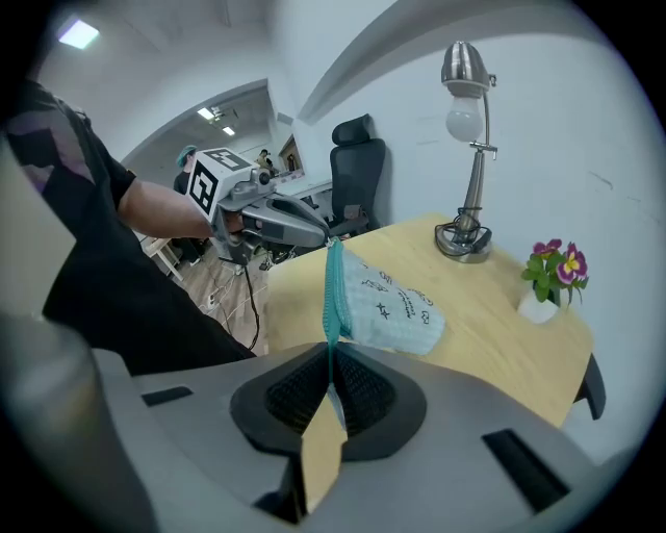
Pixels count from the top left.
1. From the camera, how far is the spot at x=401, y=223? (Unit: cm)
It's 49 cm away.
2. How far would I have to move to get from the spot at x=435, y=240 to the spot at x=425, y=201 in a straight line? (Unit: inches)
About 17 in apart.
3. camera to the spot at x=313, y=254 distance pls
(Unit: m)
The depth is 0.45 m.
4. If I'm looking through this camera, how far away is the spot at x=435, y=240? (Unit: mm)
385 mm.
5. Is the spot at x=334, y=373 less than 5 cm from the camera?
no
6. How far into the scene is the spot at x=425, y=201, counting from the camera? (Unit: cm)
69 cm, roughly.
